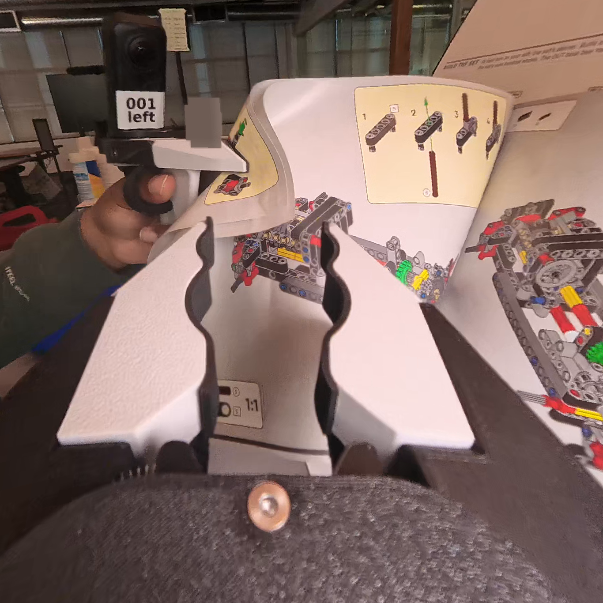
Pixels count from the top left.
d(the spot at pixel x=29, y=380, the curled page at x=374, y=154) (centimetres):
17.4
3D distance between the open spread at x=581, y=337 and the spot at pixel x=83, y=449 (centimetres):
19.5
dist the spot at pixel x=408, y=57 to the spot at pixel x=341, y=167 (centimetres):
484.9
nearer to lens (the curled page at x=374, y=154 / the spot at pixel x=390, y=291):
spot at pixel x=390, y=291
